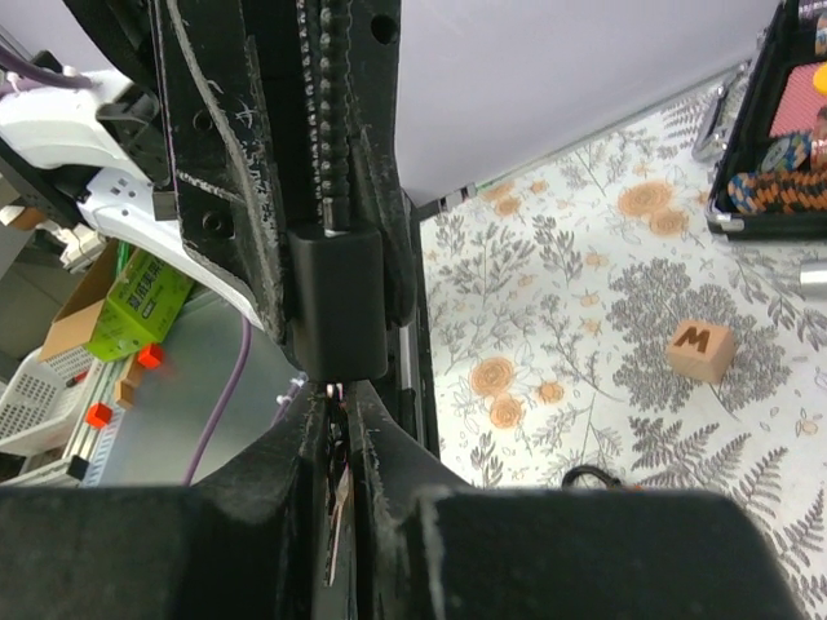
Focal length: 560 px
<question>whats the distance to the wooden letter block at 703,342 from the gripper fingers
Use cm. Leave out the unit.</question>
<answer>32.8</answer>
